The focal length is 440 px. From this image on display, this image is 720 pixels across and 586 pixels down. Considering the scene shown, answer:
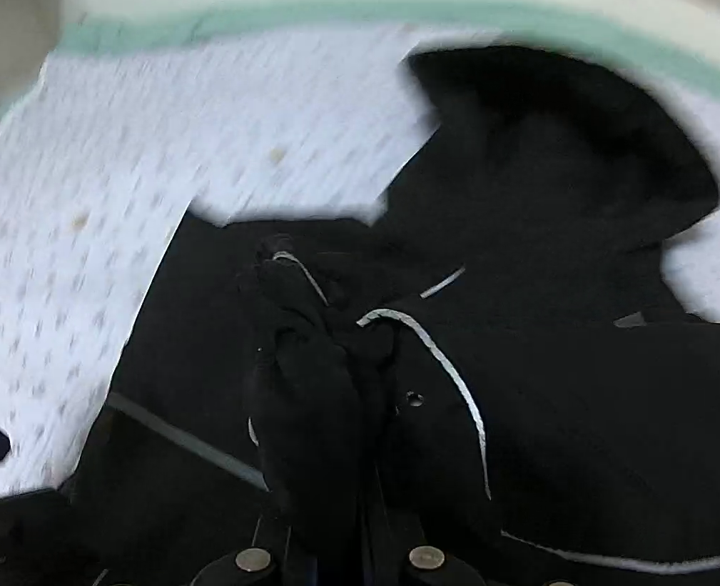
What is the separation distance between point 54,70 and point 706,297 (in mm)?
1199

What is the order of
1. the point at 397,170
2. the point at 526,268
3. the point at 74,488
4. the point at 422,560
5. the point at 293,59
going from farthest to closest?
the point at 293,59, the point at 397,170, the point at 526,268, the point at 74,488, the point at 422,560

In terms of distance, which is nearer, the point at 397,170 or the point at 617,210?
the point at 617,210

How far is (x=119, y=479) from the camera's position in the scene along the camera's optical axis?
0.187 metres

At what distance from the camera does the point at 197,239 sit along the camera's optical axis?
0.295 m

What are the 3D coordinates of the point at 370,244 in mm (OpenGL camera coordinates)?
(7, 31, -278)

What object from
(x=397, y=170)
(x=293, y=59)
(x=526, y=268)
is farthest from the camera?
(x=293, y=59)

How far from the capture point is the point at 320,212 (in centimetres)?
34.4

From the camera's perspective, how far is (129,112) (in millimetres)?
564

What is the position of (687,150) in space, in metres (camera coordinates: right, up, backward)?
(0.257, 0.123, -0.264)

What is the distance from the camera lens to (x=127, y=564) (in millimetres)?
159

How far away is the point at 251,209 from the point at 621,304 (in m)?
0.286

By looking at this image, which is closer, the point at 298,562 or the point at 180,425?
the point at 298,562

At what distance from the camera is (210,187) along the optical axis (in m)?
0.386

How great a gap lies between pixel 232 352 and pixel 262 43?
56.2 centimetres

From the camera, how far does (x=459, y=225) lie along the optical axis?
11.24 inches

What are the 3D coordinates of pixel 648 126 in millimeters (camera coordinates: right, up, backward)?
(236, 145, -287)

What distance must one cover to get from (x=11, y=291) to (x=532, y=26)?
718mm

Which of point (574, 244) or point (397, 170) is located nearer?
point (574, 244)

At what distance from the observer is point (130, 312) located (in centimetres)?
29.9

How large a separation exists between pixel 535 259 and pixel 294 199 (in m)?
0.199

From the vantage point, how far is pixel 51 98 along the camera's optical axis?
684 millimetres

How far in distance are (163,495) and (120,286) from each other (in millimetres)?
200
